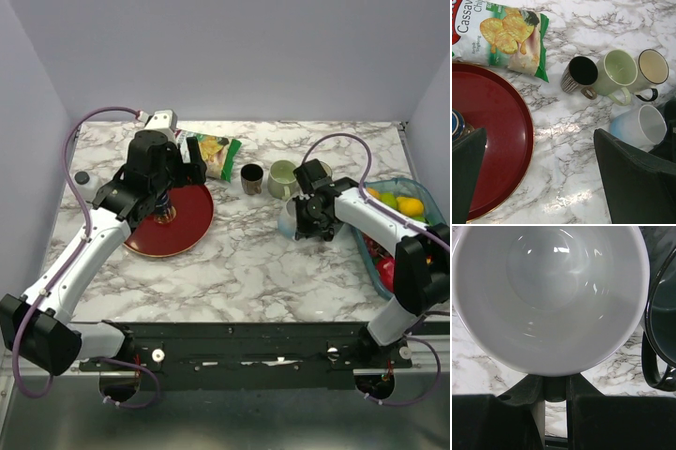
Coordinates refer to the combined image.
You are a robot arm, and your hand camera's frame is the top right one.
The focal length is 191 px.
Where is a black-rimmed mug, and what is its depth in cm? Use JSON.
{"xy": [652, 68], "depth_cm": 45.9}
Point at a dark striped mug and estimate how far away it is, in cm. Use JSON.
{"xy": [580, 72], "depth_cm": 43.7}
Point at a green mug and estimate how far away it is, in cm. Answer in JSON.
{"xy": [617, 70], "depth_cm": 47.8}
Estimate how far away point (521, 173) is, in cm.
37.9
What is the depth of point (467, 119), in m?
0.388
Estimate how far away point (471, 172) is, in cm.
12.2
